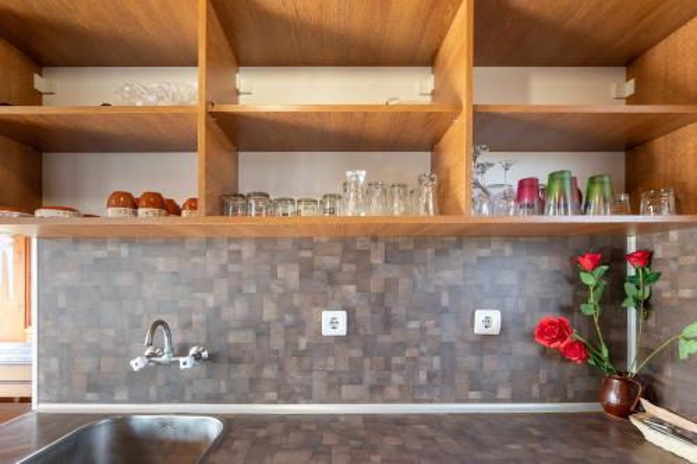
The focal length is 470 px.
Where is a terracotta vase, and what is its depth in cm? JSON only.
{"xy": [621, 395], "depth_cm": 139.8}
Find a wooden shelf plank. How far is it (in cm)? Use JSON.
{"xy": [336, 127], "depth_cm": 132.9}
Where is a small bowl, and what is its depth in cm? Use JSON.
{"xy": [56, 212], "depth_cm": 127.6}
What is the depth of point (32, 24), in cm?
132.8
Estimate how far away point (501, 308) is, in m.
1.52
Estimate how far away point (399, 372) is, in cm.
150.9
